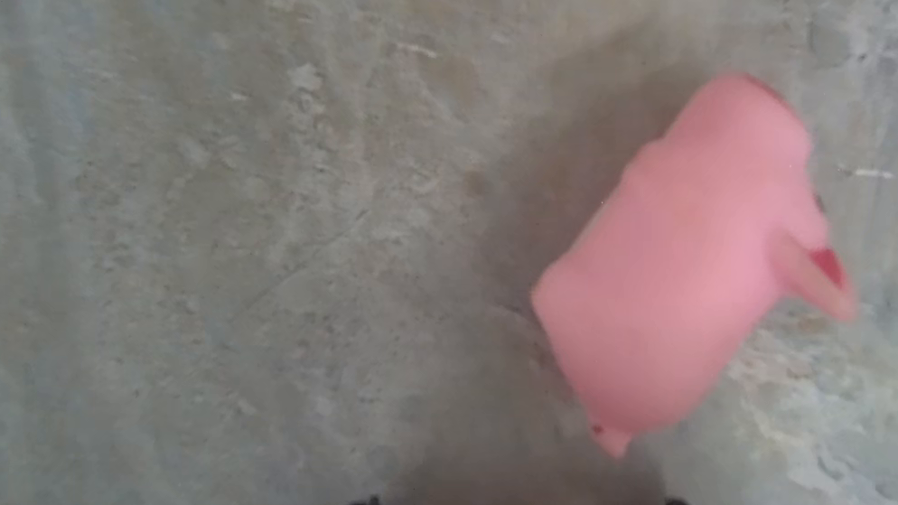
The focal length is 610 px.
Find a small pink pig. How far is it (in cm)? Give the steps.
Location: (706, 237)
Endpoints: (549, 338), (809, 183)
Size in the image = √((809 - 549)² + (338 - 183)²) = 303 px
Actual size ≈ 3.8 cm
Distance = focal length · actual size / size in the image = 610 · 3.8 / 303 = 7.7 cm
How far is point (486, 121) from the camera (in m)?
0.105
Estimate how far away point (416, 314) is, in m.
0.104
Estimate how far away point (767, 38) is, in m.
0.102
